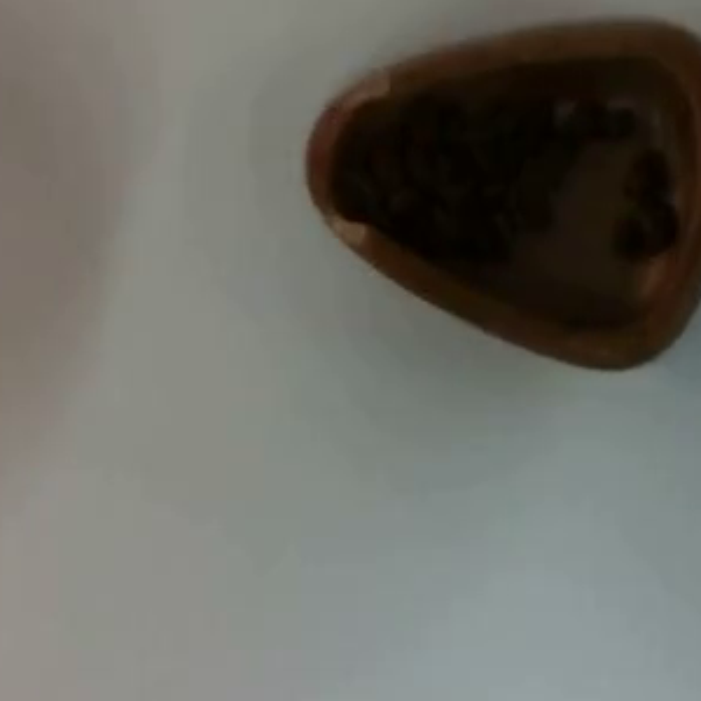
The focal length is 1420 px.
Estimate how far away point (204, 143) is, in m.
0.332
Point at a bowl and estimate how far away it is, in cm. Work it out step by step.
Pixel: (538, 176)
Edges: (521, 31), (521, 346)
Span in the image = 346 - 31 = 315 px
Real span: about 6.6 cm
Distance = focal length * real span / span in the image = 1420 * 6.6 / 315 = 29.8 cm
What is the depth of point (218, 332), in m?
0.336
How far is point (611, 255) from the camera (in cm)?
32.0
